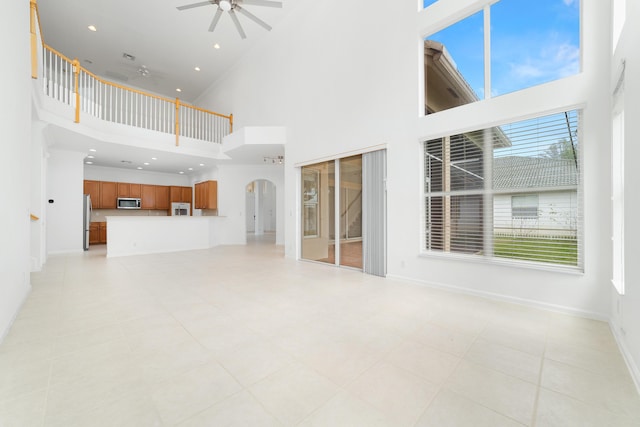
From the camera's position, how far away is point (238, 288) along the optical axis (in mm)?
3861

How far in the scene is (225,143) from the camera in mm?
7883

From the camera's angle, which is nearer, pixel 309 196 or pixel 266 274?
pixel 266 274

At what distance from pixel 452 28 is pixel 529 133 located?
6.52ft

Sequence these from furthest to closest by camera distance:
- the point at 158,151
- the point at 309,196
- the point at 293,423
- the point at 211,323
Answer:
the point at 158,151 → the point at 309,196 → the point at 211,323 → the point at 293,423

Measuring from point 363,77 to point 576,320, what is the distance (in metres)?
4.47

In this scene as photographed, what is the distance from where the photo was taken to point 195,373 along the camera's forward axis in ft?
5.82

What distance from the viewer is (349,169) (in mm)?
5297

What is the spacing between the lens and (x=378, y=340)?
7.46ft

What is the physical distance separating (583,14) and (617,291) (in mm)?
2811

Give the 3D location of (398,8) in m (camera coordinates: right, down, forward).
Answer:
(1.25, -3.27, 4.30)

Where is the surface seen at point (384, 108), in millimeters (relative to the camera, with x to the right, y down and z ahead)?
(1076, -1751, 4488)

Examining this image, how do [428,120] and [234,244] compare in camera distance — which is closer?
[428,120]

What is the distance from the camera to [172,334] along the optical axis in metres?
2.36

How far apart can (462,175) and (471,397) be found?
9.50 ft

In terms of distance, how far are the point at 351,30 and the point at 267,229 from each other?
39.0ft

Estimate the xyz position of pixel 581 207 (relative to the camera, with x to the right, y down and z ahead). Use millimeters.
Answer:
(2764, -63, 2844)

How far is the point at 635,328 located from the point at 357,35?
17.5 ft

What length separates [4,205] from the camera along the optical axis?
2.27 metres

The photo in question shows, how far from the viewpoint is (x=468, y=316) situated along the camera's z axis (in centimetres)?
283

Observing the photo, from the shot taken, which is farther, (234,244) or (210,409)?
(234,244)

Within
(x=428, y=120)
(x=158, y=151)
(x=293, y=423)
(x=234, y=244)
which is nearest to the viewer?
(x=293, y=423)

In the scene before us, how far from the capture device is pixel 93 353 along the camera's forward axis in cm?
203
